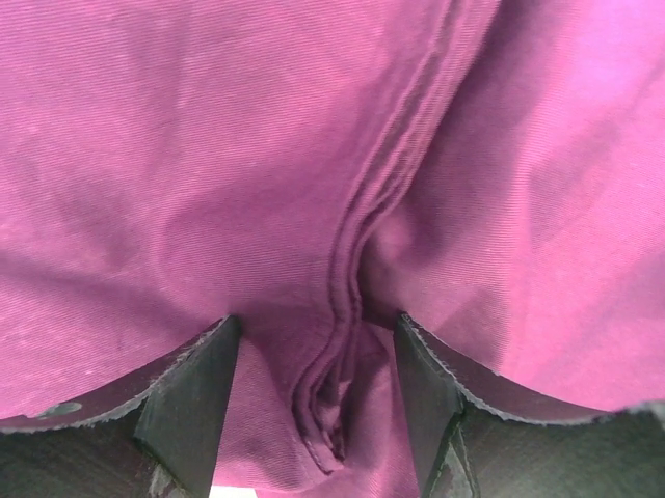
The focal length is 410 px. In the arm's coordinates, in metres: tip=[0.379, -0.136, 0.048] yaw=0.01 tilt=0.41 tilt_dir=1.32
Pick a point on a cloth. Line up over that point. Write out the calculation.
Cloth: pixel (208, 157)
Going straight down, the gripper lands at: (316, 319)
Offset right in the picture ≈ -0.031 m
Offset up in the picture ≈ 0.059 m
Picture right, in the arm's axes = (cos(yaw), sin(yaw)) = (cos(0.01), sin(0.01)) = (1.000, 0.010)
Picture up, in the arm's axes = (-sin(yaw), cos(yaw)) = (-0.010, 1.000)
Move = offset right × picture right + offset up × picture up = -0.031 × (1.000, 0.010) + 0.059 × (-0.010, 1.000) = (-0.032, 0.059) m
New position = tip + move = (0.379, -0.136) + (-0.032, 0.059) = (0.347, -0.077) m
Length of the move = √((-0.032)² + 0.059²) = 0.067 m
Lined up to begin with (within 0.02 m)? 0.067 ≥ 0.02, so no
